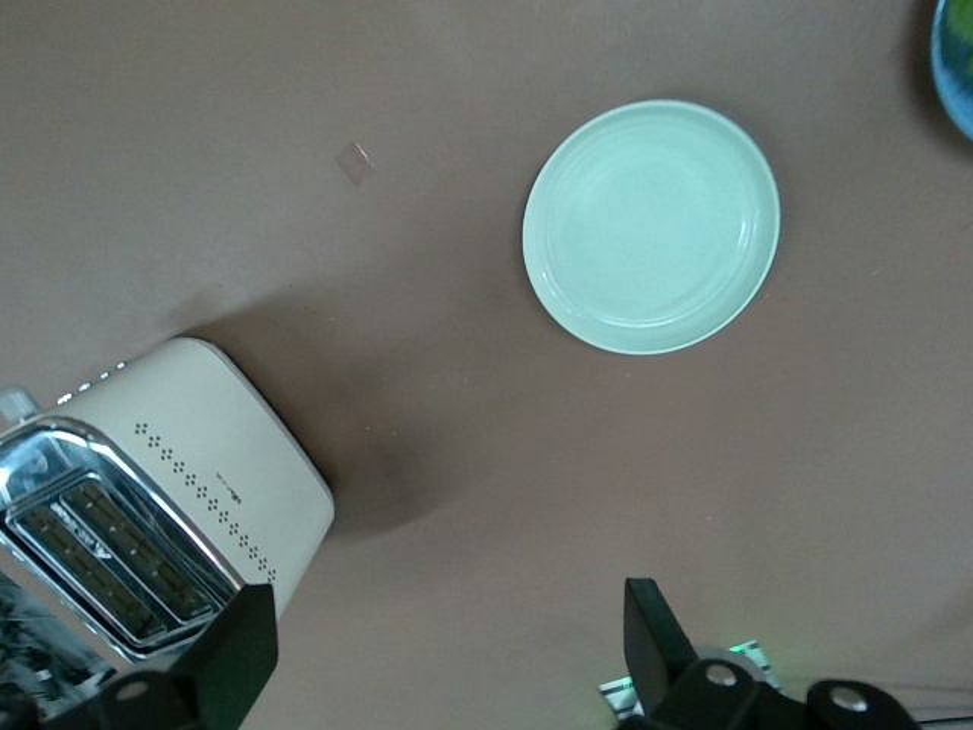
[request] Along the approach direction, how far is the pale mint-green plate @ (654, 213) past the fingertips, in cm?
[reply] roughly 33.0 cm
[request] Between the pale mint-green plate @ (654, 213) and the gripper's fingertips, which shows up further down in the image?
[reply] the gripper's fingertips
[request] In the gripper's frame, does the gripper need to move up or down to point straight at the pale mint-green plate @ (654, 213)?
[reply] up
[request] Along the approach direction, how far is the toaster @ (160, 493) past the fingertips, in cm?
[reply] roughly 26.3 cm
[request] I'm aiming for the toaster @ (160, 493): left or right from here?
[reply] left
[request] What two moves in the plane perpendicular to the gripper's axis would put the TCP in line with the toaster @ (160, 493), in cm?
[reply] 23.4 cm to the left, 5.1 cm down
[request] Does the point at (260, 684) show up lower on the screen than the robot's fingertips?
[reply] yes
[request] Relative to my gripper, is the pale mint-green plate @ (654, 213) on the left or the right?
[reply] right
